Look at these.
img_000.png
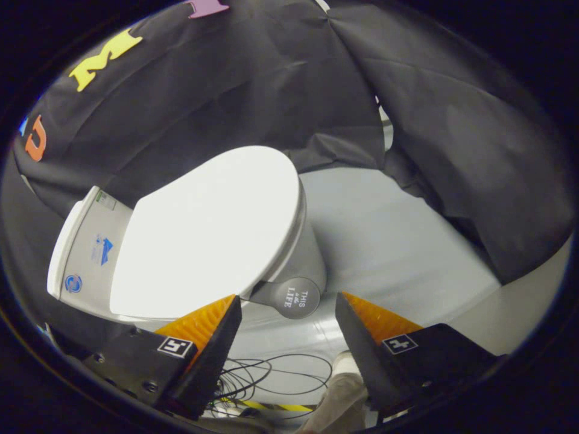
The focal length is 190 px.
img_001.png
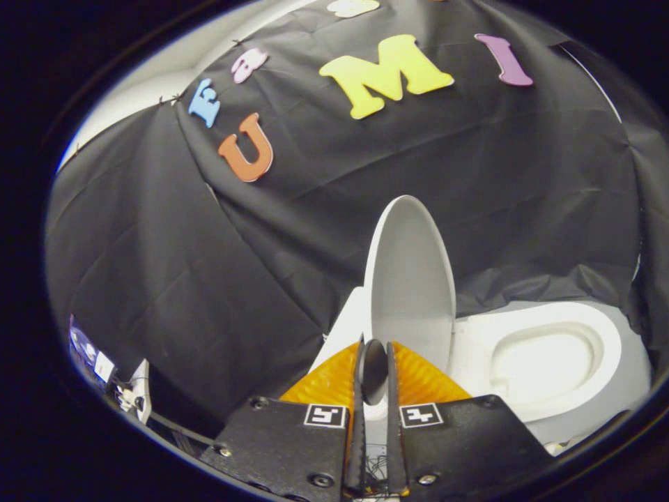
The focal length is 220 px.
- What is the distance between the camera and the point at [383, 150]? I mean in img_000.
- About 678 mm
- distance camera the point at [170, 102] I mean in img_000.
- About 571 mm
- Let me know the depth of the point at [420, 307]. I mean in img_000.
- About 372 mm
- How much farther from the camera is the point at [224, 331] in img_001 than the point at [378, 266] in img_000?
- 608 mm
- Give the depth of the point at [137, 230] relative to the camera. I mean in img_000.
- About 328 mm
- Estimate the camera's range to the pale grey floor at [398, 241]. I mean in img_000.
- About 522 mm
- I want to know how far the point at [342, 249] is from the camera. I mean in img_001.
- About 1108 mm
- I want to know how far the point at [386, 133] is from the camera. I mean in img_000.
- About 642 mm
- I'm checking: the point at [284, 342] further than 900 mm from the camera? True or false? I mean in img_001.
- True
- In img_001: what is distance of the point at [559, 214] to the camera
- About 573 mm
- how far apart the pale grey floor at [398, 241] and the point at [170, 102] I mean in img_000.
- About 1076 mm
